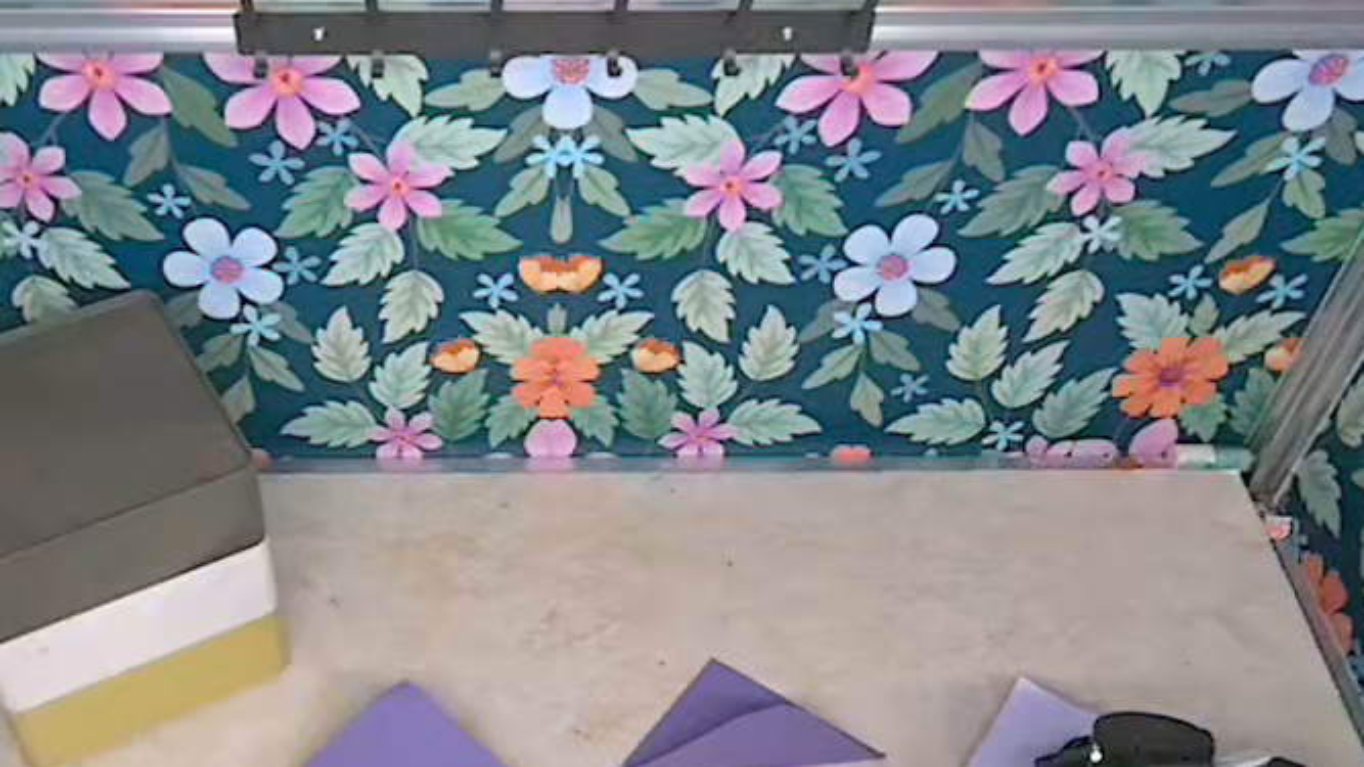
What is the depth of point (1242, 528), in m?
1.20
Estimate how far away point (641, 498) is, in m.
1.22
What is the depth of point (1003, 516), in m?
1.21
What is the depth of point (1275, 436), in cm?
121.3
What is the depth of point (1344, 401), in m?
1.17
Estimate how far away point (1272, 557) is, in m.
1.19
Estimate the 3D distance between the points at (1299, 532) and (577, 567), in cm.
60.6
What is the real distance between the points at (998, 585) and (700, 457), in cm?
26.4
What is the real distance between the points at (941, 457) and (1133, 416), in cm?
15.4
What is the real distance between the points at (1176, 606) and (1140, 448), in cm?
18.4
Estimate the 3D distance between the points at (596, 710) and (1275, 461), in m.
0.62
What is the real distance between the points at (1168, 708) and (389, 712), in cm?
56.9
